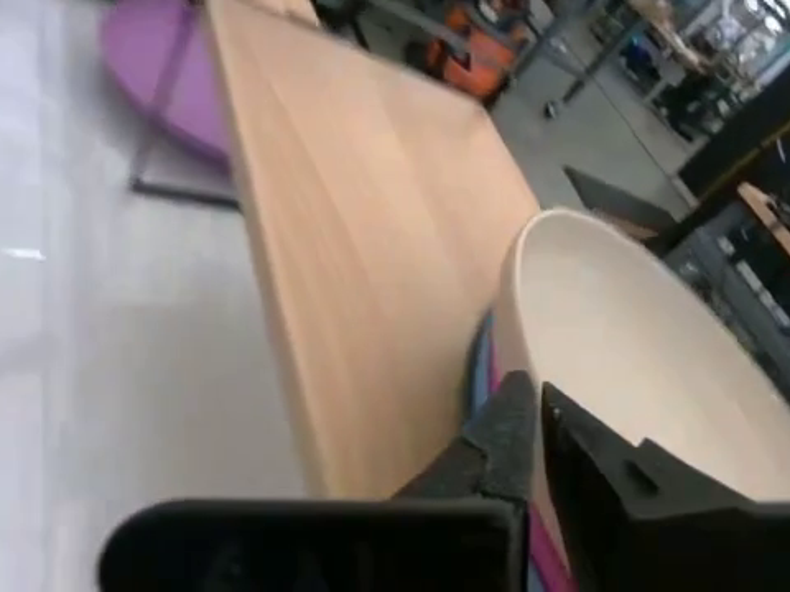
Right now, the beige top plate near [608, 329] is 14 cm from the gripper tips.
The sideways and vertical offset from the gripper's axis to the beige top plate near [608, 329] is 5 cm right and 4 cm down.
